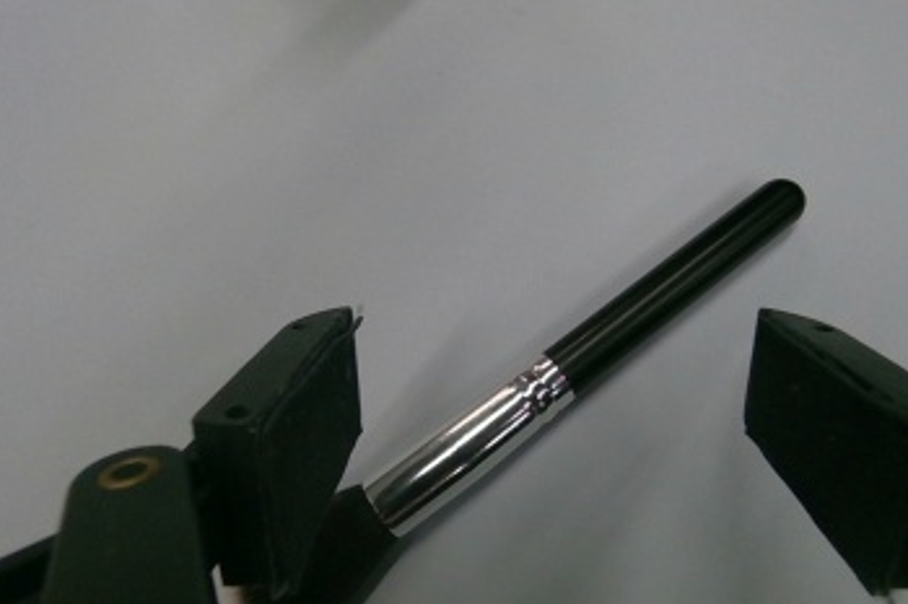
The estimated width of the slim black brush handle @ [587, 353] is 1.0 centimeters.
